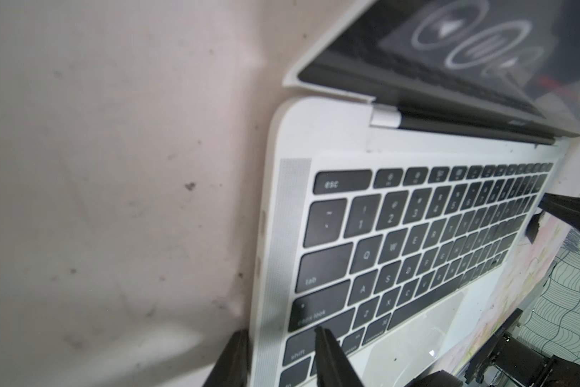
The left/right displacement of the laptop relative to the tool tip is 50 mm right.
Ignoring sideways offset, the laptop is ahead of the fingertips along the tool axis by 27 mm.
